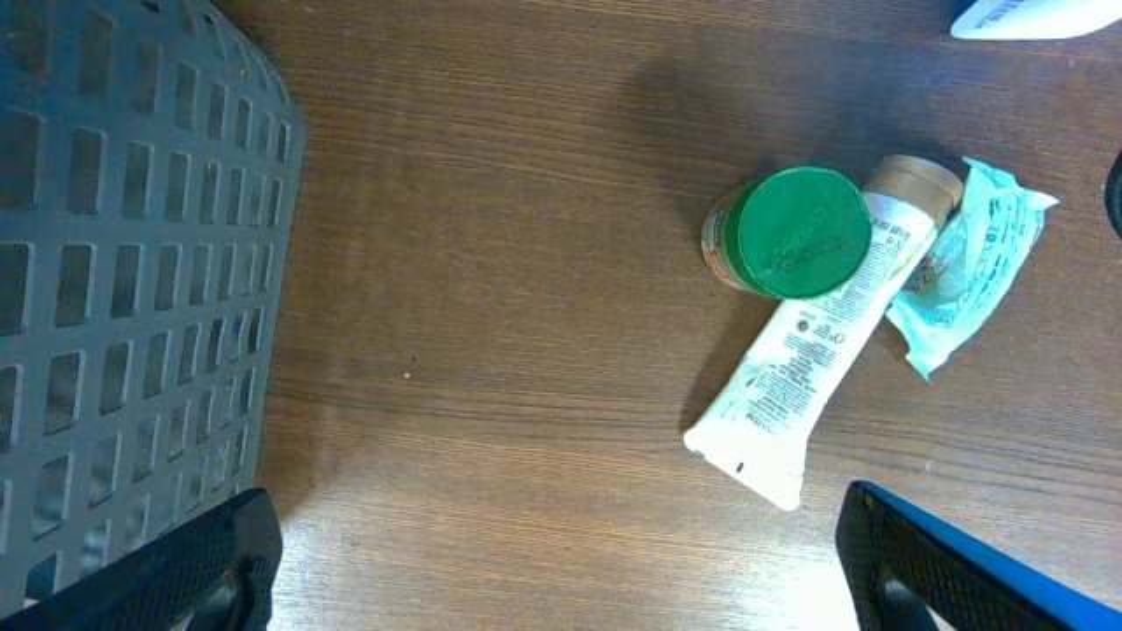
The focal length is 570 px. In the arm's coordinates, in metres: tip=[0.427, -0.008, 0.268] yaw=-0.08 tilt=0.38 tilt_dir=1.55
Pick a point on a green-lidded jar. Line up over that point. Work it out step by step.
Green-lidded jar: pixel (789, 228)
Where the gripper would land: (572, 337)
Offset right in the image ~ 0.106 m
Offset up in the image ~ 0.064 m
Image right, in the arm's axes = (cos(yaw), sin(yaw)) = (cos(-0.08), sin(-0.08)) = (0.997, -0.080)
Image up, in the arm's axes = (-sin(yaw), cos(yaw)) = (0.080, 0.997)
Move = offset right * image right + offset up * image up = 0.106 * (0.997, -0.080) + 0.064 * (0.080, 0.997) = (0.111, 0.055) m
Target = tip + move = (0.427, -0.008) + (0.111, 0.055) = (0.538, 0.047) m
Distance to move = sqrt(0.111**2 + 0.055**2) = 0.124 m
Lined up before the move (within 0.02 m)? 0.124 >= 0.02, so no
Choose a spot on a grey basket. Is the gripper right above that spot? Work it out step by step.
Grey basket: pixel (153, 123)
Where the gripper would land: (572, 337)
Offset right in the image ~ -0.150 m
Offset up in the image ~ 0.093 m
Image right, in the arm's axes = (cos(yaw), sin(yaw)) = (cos(-0.08), sin(-0.08)) = (0.997, -0.080)
Image up, in the arm's axes = (-sin(yaw), cos(yaw)) = (0.080, 0.997)
Move = offset right * image right + offset up * image up = -0.150 * (0.997, -0.080) + 0.093 * (0.080, 0.997) = (-0.142, 0.105) m
Target = tip + move = (0.427, -0.008) + (-0.142, 0.105) = (0.285, 0.097) m
Distance to move = sqrt((-0.142)**2 + 0.105**2) = 0.177 m
Lined up (within 0.02 m)? 0.177 >= 0.02, so no
